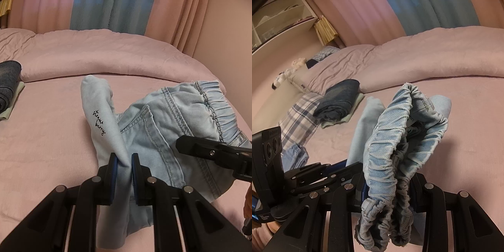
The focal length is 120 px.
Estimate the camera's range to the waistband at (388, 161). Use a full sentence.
In this image, the depth of the waistband at (388, 161) is roughly 6.6 centimetres.
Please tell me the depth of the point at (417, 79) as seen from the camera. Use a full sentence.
The distance between the camera and the point at (417, 79) comes out to 41.7 centimetres.
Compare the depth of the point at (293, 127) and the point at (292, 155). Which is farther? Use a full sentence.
Seen from the camera, of the point at (293, 127) and the point at (292, 155) the further one is the point at (293, 127).
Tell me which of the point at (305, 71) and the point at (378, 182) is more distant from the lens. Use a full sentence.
As for the point at (305, 71) and the point at (378, 182), the farther away is the point at (305, 71).
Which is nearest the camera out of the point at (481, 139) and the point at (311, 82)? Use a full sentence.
Looking at the point at (481, 139) and the point at (311, 82), the camera sits closer to the point at (481, 139).
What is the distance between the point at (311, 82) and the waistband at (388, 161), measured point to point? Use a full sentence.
The waistband at (388, 161) lies at a distance from the point at (311, 82) of about 86.5 centimetres.
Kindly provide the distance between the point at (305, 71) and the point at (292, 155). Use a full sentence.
As the crow flies, the point at (305, 71) to the point at (292, 155) is 73.0 centimetres.
